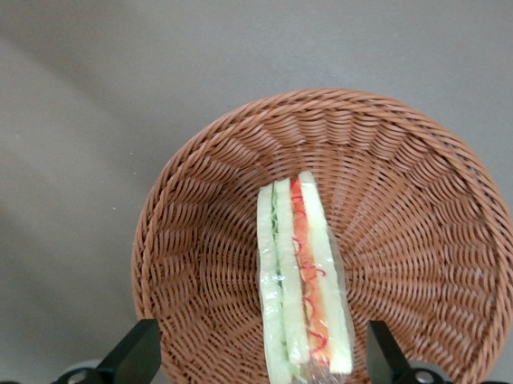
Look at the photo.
Question: Say whether the arm needs to shift left or right to align with the round reddish-brown basket at column 425, row 227.
Answer: I'd say right.

Question: In this image, is the sandwich at column 301, row 289 less than 5.5 inches from the tips of the fingers?
Answer: Yes

Question: If we only count the gripper's forward direction, how far is the round reddish-brown basket at column 425, row 227 from the fingertips?
Answer: I'd say 5.3 inches.

